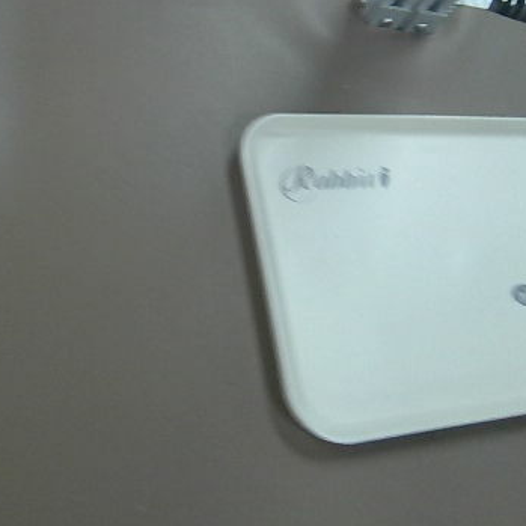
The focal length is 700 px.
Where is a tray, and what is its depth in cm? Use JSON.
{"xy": [454, 273], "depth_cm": 47.8}
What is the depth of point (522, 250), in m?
0.51
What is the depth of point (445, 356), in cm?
44.8
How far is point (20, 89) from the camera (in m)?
0.44
